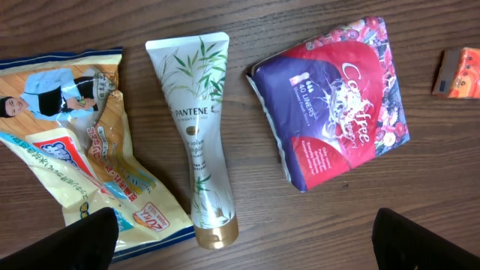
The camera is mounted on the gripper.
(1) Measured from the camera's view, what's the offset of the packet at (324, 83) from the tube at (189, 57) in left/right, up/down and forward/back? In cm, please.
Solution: Right by 11.7 cm, down by 2.6 cm, back by 1.2 cm.
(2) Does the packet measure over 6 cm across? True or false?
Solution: True.
